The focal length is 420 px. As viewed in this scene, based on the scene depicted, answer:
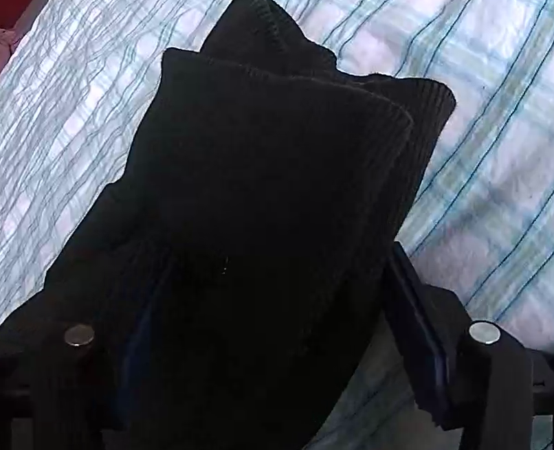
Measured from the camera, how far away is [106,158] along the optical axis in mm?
269

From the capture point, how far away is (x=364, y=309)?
0.343 feet

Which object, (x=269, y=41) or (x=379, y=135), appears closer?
(x=379, y=135)

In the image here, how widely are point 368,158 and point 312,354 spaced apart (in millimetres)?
53

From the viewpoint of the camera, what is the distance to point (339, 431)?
109 millimetres

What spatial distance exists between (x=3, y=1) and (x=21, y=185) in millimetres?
3247

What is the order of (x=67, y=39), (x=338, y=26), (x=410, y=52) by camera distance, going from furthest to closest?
1. (x=67, y=39)
2. (x=338, y=26)
3. (x=410, y=52)

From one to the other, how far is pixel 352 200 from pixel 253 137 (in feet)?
0.102

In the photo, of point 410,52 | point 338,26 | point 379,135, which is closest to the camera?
point 379,135

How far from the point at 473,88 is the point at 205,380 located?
114 mm

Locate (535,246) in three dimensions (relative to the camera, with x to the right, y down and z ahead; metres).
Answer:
(0.061, 0.008, 0.087)

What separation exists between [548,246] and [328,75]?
9.0cm

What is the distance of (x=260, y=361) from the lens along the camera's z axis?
0.354 ft

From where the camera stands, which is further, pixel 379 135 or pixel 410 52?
pixel 410 52

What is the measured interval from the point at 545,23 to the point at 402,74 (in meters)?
0.051

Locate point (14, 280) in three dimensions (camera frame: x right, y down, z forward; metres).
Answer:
(-0.226, 0.058, 0.317)

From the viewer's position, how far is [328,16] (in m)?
0.157

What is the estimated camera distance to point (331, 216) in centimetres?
9.8

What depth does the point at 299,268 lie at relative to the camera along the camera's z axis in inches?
4.00

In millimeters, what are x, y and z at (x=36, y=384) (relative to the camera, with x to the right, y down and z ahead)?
(-39, 28, 59)

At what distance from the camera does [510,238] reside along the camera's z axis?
0.303 feet

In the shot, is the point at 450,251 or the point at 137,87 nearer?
the point at 450,251

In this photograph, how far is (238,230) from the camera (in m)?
0.108
